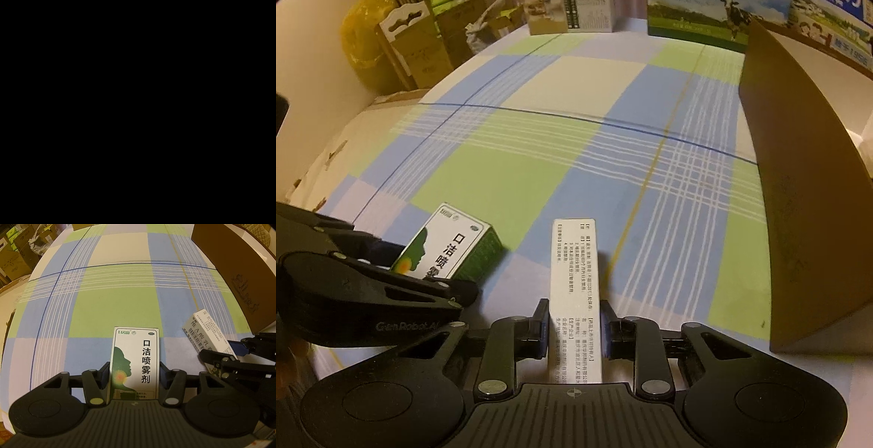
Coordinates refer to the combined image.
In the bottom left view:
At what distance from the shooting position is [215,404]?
0.050m

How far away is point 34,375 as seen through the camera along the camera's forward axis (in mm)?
163

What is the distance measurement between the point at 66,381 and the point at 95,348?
105 mm

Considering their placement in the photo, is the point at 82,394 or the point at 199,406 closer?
the point at 199,406

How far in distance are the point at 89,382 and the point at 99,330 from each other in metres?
0.120

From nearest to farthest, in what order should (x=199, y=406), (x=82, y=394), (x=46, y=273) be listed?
(x=199, y=406) → (x=82, y=394) → (x=46, y=273)

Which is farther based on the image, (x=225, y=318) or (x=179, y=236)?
(x=179, y=236)

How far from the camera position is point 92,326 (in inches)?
7.65

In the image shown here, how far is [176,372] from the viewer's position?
10.1 cm

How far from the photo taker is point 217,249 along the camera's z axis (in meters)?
0.215

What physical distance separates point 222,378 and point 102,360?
5.84 inches

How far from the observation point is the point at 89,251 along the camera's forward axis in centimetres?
27.9

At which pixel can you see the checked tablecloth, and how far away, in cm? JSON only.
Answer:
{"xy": [120, 296], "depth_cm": 21.5}

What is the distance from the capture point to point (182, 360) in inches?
6.69

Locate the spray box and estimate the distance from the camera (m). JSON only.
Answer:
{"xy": [136, 362], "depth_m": 0.137}

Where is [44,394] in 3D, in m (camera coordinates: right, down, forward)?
(-0.053, 0.035, 0.055)

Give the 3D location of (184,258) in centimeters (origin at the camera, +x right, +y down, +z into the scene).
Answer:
(12.0, -18.4, 25.9)

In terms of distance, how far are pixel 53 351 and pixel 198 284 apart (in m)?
0.296

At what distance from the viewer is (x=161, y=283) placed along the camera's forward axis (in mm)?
225
